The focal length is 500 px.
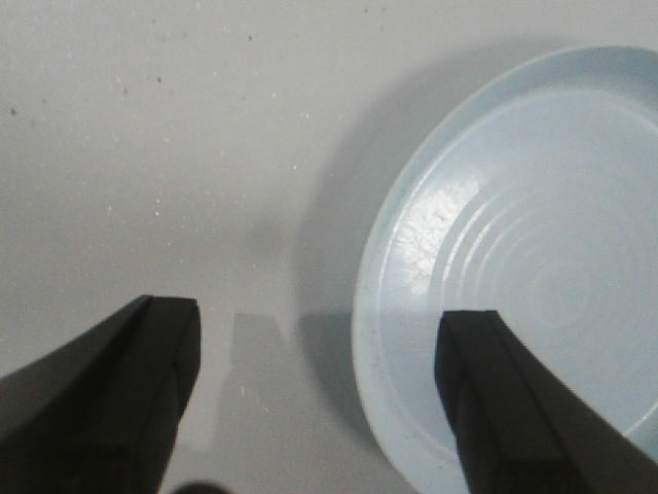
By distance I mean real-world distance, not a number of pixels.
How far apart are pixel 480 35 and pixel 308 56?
0.206 ft

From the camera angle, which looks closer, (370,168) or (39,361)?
(39,361)

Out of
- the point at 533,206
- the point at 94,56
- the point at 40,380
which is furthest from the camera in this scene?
the point at 533,206

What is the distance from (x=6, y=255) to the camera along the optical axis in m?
0.159

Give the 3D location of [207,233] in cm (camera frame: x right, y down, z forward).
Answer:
(-4.2, 0.3, 17.2)

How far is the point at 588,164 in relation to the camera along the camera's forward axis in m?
0.200

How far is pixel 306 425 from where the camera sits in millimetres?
192

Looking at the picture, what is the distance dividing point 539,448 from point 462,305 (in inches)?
4.93

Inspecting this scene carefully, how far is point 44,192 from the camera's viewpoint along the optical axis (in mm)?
159

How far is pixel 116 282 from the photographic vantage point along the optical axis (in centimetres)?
16.9

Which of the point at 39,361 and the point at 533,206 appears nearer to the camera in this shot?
the point at 39,361

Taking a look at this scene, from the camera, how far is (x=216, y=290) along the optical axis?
6.95 inches

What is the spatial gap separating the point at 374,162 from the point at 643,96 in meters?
0.112

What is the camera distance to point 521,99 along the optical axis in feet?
0.618

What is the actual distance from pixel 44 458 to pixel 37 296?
0.114 meters

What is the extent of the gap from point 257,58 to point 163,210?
5.9cm

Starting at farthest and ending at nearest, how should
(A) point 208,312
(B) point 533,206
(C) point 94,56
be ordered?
(B) point 533,206 > (A) point 208,312 > (C) point 94,56

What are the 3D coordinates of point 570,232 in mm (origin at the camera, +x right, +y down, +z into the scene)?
(96, 3, 203)

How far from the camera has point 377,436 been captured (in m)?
0.176

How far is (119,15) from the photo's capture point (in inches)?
6.09

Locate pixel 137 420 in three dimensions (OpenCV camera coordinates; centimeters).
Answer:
(-2.8, 2.9, 7.5)

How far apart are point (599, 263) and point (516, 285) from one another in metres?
0.038

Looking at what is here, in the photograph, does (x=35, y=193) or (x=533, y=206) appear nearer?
(x=35, y=193)
